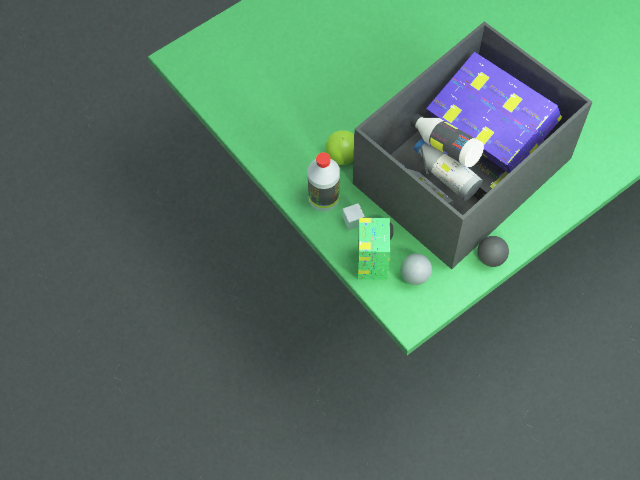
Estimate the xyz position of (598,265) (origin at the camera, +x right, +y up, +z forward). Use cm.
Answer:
(78.8, -7.2, 292.7)

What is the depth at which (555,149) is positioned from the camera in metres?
2.184

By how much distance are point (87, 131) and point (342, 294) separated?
3.117 feet

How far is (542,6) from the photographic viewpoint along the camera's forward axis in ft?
8.365

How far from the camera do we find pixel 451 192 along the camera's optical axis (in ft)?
7.553

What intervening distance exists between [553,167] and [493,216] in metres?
0.210

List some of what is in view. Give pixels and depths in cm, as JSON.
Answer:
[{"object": "bottle", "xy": [323, 183], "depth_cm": 218.4}]

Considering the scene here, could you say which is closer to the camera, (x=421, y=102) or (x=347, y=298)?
(x=421, y=102)

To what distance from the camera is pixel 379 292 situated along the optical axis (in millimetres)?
2193

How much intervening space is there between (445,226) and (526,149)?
25.3 centimetres

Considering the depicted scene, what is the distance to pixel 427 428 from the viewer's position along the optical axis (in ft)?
8.896

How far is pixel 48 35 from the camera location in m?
3.335

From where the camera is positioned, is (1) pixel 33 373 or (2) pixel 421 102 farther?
(1) pixel 33 373

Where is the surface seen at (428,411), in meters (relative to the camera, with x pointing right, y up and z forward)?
(0.287, -0.453, 2.733)

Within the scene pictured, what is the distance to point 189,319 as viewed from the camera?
2865 mm

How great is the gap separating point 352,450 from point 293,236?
65.1cm

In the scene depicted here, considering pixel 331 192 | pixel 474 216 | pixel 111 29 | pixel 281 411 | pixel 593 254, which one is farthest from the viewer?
pixel 111 29

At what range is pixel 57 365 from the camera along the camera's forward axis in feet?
9.206
